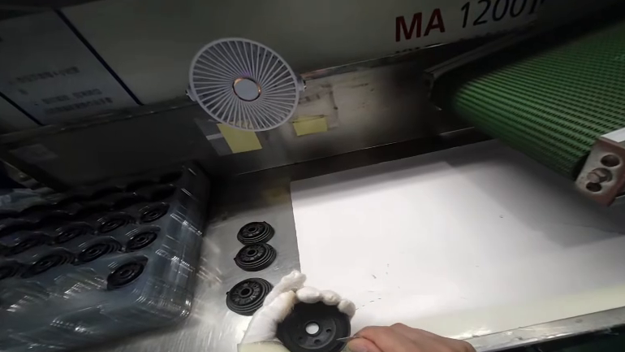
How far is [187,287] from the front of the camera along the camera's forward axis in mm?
353

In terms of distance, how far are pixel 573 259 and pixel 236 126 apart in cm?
53.8

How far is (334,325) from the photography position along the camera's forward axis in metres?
0.203

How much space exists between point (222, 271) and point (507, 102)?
554 millimetres

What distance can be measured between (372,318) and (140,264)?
32.5 cm

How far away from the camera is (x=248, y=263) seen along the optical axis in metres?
0.377

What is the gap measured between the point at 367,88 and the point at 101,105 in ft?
1.774

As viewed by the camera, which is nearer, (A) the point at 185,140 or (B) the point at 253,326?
(B) the point at 253,326

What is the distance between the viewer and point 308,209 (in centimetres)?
48.7

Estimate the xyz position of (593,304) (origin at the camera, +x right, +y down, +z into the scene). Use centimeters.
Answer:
(30.8, 18.1, 21.8)

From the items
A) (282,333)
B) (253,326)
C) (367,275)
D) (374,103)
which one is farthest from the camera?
(374,103)

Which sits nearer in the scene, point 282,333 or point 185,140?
point 282,333

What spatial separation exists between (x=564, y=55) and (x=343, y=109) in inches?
14.00

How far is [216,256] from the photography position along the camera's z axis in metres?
0.479

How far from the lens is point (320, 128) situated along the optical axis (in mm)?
613

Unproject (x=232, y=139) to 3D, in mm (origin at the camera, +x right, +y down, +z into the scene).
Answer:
(-172, -99, 612)

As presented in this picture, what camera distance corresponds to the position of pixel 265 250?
0.387 metres

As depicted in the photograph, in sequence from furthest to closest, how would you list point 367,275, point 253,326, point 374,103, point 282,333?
point 374,103, point 367,275, point 282,333, point 253,326

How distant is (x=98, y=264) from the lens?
370 mm

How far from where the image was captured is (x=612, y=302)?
215 millimetres

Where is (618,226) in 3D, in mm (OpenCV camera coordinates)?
(421, 87, 299)

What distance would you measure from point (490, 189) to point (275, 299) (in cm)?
42.6
